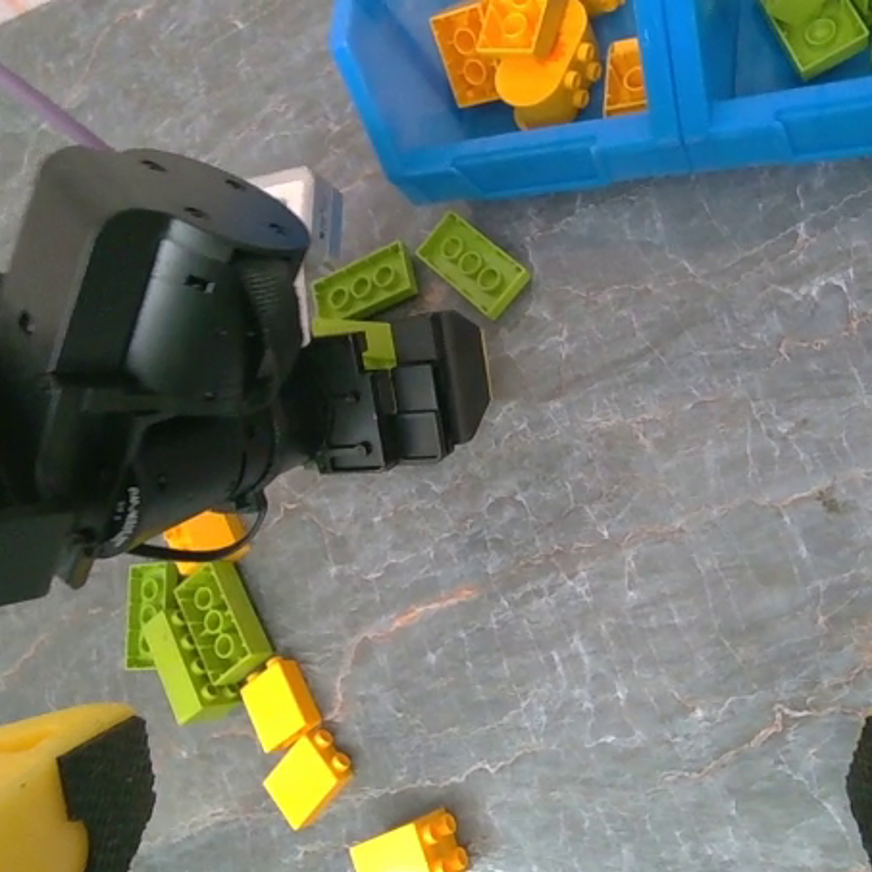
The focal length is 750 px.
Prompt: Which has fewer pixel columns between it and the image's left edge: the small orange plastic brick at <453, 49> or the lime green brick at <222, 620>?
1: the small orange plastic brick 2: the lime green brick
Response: 2

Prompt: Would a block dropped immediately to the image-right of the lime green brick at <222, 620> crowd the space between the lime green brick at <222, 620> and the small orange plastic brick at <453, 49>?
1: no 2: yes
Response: 2

